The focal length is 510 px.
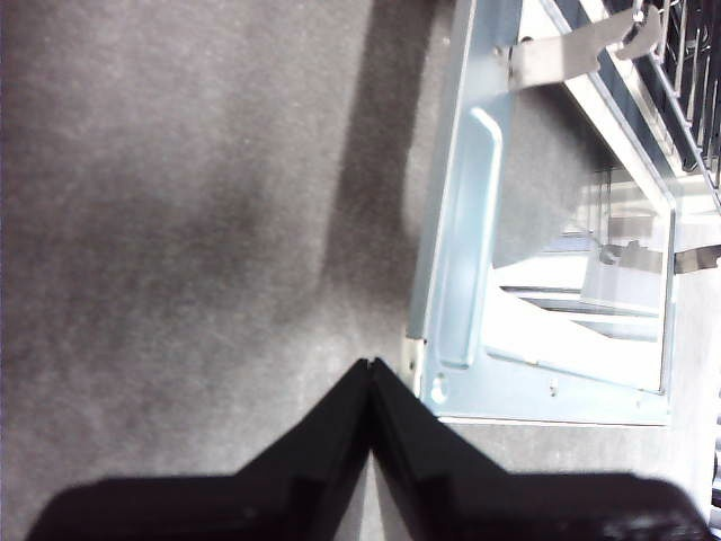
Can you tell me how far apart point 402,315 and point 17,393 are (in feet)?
0.420

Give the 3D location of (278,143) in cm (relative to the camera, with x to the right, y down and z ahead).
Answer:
(-2.7, -3.8, 15.4)

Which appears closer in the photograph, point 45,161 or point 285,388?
point 45,161

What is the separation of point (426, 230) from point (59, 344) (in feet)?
0.297

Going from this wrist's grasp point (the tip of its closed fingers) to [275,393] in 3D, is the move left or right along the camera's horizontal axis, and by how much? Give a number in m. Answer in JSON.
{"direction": "left", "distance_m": 0.028}

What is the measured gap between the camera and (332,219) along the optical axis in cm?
17.1

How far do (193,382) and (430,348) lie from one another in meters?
0.063

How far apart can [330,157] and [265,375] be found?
7.4 centimetres

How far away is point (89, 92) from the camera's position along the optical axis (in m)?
0.114

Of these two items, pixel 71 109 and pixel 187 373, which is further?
pixel 187 373

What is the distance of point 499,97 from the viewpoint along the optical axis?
163 mm

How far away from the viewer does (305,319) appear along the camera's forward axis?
0.163m

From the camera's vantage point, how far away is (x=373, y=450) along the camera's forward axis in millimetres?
113

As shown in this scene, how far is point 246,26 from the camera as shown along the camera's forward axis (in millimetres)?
145

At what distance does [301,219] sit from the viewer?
0.528 ft

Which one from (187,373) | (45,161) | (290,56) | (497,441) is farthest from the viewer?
(497,441)

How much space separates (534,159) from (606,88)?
0.049 m

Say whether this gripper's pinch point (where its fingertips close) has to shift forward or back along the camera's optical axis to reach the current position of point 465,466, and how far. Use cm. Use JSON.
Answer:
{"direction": "back", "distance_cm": 5.2}

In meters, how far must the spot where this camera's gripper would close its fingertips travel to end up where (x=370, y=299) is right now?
0.055

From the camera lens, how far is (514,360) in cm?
17.0

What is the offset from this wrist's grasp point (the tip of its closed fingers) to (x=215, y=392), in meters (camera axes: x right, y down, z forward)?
(-0.042, 0.006, 0.007)

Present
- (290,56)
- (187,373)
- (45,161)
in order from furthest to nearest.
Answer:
(290,56) → (187,373) → (45,161)

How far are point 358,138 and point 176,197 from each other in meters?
0.073

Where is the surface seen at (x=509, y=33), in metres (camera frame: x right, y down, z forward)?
(0.047, -0.079, 0.170)

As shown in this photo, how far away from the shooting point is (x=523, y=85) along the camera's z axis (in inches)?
6.90

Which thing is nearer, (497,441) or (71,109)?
(71,109)

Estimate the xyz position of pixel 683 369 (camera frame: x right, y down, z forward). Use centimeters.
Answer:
(36.6, 11.4, 60.0)
